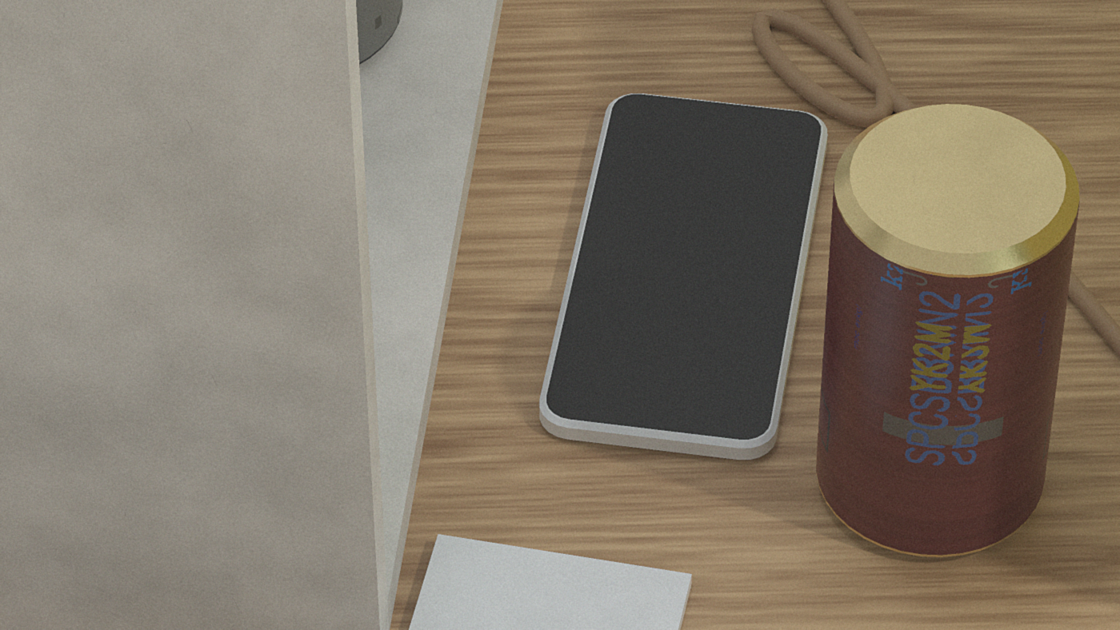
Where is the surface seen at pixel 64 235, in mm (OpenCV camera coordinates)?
(-124, -20, 1000)

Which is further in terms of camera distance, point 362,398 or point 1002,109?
point 1002,109

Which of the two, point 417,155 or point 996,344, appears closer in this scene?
point 996,344

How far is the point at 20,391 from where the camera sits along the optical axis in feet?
3.424

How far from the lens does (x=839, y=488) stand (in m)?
1.139

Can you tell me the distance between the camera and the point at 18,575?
3.602 feet

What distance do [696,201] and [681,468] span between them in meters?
0.104

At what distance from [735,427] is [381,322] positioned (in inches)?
4.37

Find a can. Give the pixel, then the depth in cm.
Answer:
(943, 327), 107.0 cm

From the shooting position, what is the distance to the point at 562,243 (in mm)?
1232

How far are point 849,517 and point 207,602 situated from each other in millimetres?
186

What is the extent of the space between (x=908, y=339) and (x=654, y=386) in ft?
0.399

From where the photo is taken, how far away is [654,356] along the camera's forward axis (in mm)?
1187

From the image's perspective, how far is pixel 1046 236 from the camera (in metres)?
1.063

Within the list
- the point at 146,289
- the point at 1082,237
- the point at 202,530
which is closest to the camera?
the point at 146,289

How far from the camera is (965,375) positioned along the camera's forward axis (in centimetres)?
108.4

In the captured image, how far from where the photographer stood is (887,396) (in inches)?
43.19

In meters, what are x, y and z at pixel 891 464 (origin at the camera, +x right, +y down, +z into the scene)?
(0.092, 0.042, 1.115)
